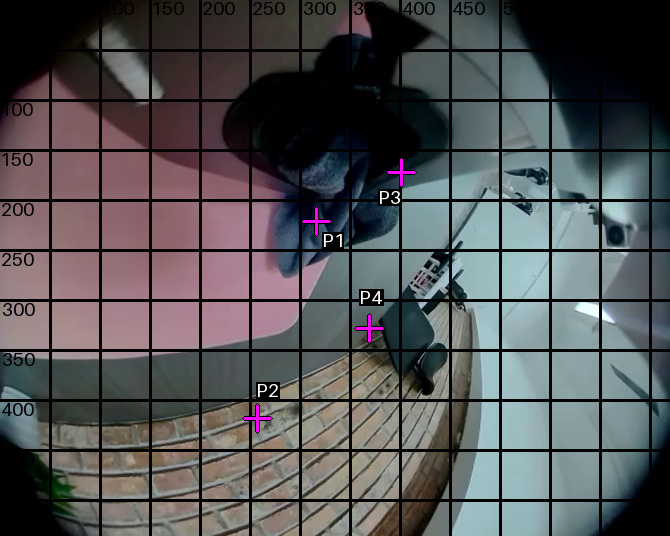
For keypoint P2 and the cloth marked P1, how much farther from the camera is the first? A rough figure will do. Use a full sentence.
The depth of keypoint P2 minus the depth of the cloth marked P1 comes out to 8 inches.
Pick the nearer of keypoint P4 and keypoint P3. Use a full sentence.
The nearer to the camera, of keypoint P4 and keypoint P3, is keypoint P3.
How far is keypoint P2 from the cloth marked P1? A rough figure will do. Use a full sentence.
The cloth marked P1 lies at a distance from keypoint P2 of about 20 inches.
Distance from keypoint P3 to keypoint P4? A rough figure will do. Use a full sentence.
The distance of keypoint P4 from keypoint P3 is about 22 inches.
